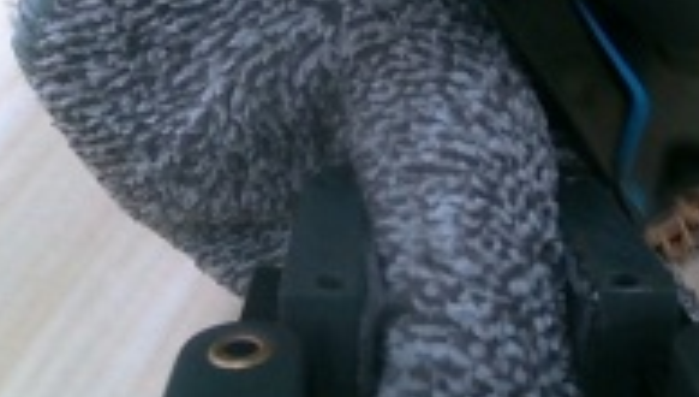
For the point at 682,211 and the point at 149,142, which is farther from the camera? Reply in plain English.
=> The point at 682,211 is further.
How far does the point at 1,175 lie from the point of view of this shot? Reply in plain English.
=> Maybe 20.2 cm.
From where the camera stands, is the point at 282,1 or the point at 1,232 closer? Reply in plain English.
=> It looks like the point at 282,1 is nearer.
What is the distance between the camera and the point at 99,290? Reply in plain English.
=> Maybe 18.6 cm.
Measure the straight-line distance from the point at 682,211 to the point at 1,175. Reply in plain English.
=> It's about 16.3 cm.
